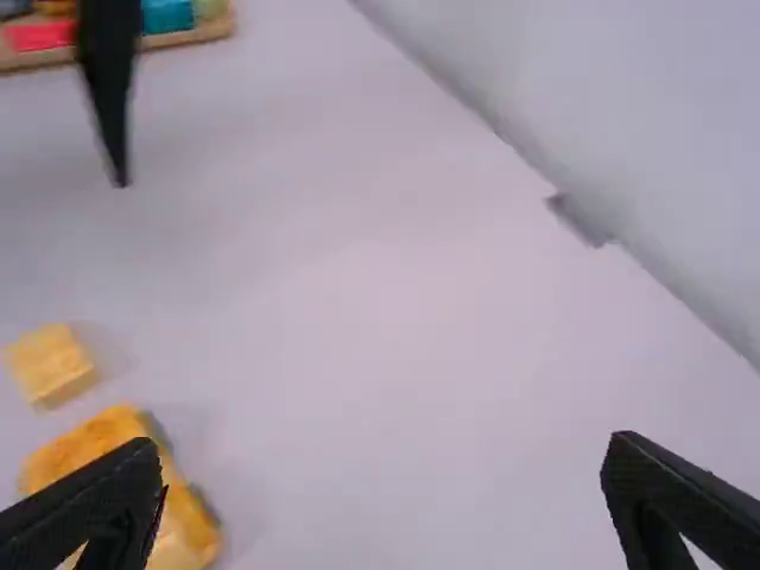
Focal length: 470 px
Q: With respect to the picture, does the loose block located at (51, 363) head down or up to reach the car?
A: down
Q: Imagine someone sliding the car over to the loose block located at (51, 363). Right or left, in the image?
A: left
